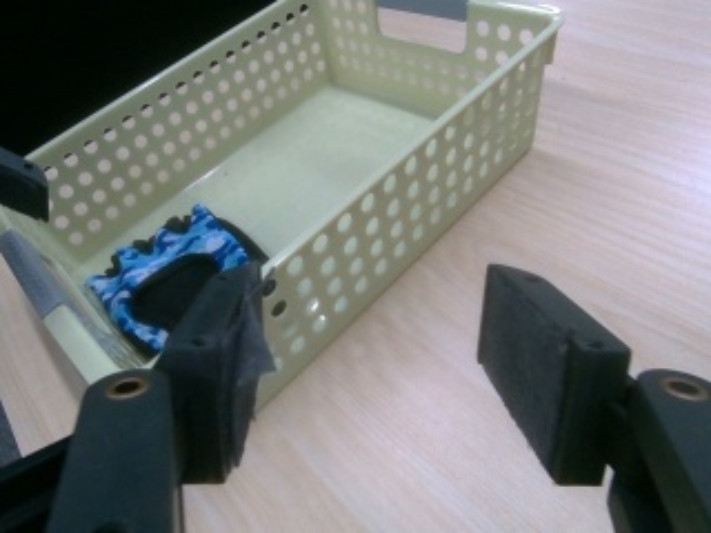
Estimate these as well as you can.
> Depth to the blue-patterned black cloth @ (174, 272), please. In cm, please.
Around 28.2 cm.
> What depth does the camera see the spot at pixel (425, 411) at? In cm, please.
Its depth is about 22.4 cm.
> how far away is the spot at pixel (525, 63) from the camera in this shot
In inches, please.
The depth is 10.2 in.
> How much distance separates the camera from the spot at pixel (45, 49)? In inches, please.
Around 40.6 in.
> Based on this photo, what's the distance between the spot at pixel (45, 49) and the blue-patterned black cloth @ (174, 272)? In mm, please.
About 1067 mm, straight-line.
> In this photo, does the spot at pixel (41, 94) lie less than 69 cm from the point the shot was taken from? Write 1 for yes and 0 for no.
0
